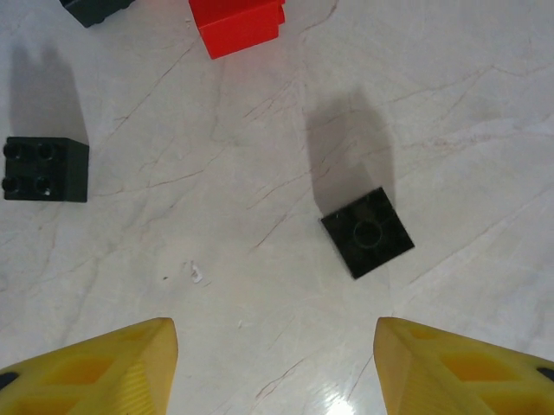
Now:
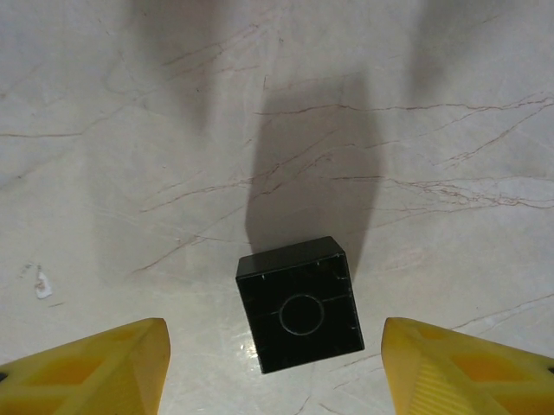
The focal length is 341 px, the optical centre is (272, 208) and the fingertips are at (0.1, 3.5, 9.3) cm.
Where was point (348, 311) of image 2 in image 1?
[397, 225]
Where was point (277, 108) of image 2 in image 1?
[314, 123]
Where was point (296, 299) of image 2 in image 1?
[361, 225]
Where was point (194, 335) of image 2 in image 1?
[300, 283]
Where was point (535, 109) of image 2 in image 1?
[474, 78]
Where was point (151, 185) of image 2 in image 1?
[250, 190]
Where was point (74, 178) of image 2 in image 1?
[203, 198]
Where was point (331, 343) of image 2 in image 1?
[393, 249]
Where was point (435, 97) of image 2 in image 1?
[409, 89]
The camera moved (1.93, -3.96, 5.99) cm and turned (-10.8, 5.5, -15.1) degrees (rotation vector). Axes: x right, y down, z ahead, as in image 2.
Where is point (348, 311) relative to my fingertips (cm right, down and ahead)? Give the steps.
Match in image 1: (397, 225)
Lens distortion: small
With the camera's turn undone = (397, 225) rotated by (10.8, -5.5, 15.1) degrees = (361, 189)
Parallax in y = 189 - 311 = -122 px
Pixels from centre = 189 - 208 = -19 px
Depth = (focal length * move down - pixels from centre * move ahead) / parallax = (341 * (-3.96) - (-19) * 5.99) / (-122) = (-1350.36 - (-113.81)) / (-122) = -1236.55 / (-122) = 10.1 cm
Right of the camera = (x - centre x) * depth / focal length = (348 - 272) * 10.1 / 341 = 2.3 cm
Down from the camera = (y - centre y) * depth / focal length = (311 - 208) * 10.1 / 341 = 3.1 cm
From the fingertips = (right, down, depth) - fingertips = (2.3, 3.1, 10.1) - (0.1, 3.5, 9.3) = (2.2, -0.4, 0.8) cm
Is that point where the fingertips would close? maybe
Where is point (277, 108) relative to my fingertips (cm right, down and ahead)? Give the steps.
Match in image 1: (314, 123)
Lens distortion: small
With the camera's turn undone = (314, 123) rotated by (10.8, -5.5, 15.1) degrees = (313, 63)
Parallax in y = 63 - 108 = -45 px
Pixels from centre = 63 - 208 = -145 px
Depth = (focal length * move down - pixels from centre * move ahead) / parallax = (341 * (-3.96) - (-145) * 5.99) / (-45) = (-1350.36 - (-868.55)) / (-45) = -481.81 / (-45) = 10.7 cm
Right of the camera = (x - centre x) * depth / focal length = (277 - 272) * 10.7 / 341 = 0.2 cm
Down from the camera = (y - centre y) * depth / focal length = (108 - 208) * 10.7 / 341 = -3.1 cm
From the fingertips = (right, down, depth) - fingertips = (0.2, -3.1, 10.7) - (0.1, 3.5, 9.3) = (0.1, -6.6, 1.4) cm
Is that point where the fingertips would close? no
